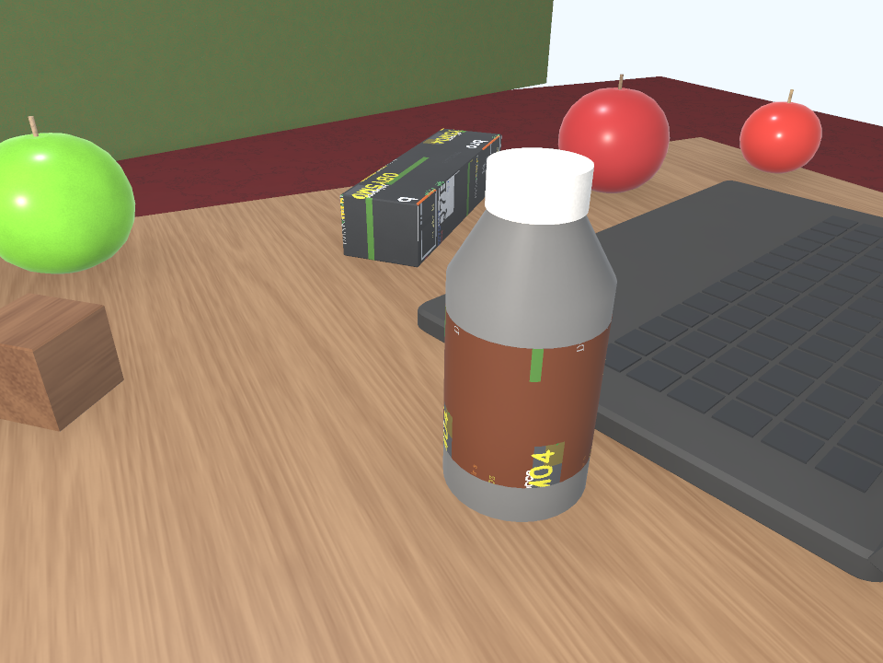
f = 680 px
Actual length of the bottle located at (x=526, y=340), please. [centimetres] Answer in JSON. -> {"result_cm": 11.9}
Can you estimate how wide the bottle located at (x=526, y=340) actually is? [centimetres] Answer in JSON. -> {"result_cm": 4.9}
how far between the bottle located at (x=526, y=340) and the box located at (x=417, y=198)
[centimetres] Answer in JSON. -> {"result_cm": 21.6}
